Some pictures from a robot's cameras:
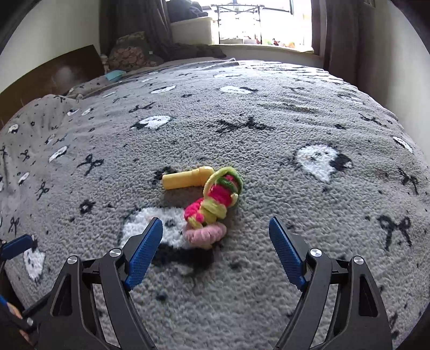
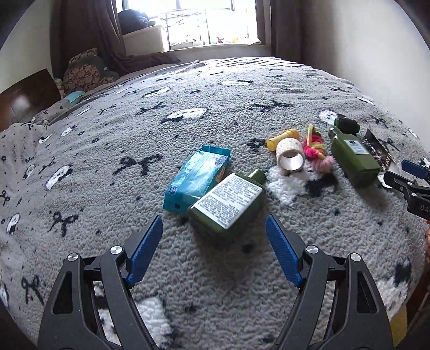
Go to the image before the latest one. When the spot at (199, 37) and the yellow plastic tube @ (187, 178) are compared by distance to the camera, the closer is the yellow plastic tube @ (187, 178).
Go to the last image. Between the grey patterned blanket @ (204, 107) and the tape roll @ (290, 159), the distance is 8.8 inches.
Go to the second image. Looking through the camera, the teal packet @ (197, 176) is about 6.6 inches away.
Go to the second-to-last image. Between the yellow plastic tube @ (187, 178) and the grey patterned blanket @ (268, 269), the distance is 4.6 inches.
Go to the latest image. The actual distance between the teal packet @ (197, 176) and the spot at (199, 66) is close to 33.2 inches.
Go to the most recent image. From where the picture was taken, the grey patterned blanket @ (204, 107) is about 13.2 inches away.
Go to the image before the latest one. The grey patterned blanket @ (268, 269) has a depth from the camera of 4.4 inches.
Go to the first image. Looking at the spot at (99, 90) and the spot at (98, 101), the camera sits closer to the spot at (98, 101).
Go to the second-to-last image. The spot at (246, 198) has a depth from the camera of 6.4 inches.
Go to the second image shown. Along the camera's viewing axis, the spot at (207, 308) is 3.6 inches out.
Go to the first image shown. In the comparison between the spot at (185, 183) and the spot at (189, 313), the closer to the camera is the spot at (189, 313).
